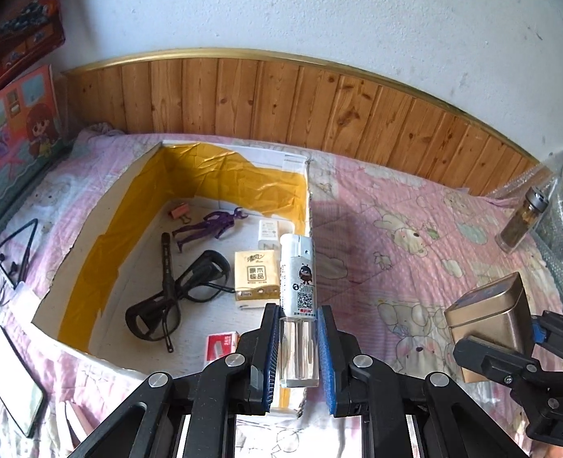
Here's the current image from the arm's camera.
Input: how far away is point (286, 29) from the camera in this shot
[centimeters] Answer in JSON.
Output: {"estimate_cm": 42}
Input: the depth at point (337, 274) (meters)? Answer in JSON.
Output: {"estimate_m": 0.35}
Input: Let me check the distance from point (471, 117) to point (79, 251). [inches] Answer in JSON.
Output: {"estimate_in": 32}
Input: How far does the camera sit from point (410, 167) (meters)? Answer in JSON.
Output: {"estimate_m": 0.62}
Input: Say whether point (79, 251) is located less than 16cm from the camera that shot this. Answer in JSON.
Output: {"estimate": false}
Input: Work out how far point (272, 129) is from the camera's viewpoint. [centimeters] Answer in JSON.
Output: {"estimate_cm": 59}
